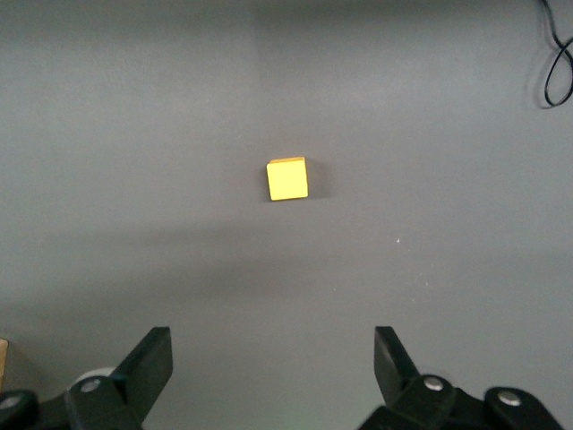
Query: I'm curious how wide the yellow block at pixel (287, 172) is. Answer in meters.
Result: About 0.051 meters
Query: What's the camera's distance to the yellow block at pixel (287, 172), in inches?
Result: About 18.3 inches
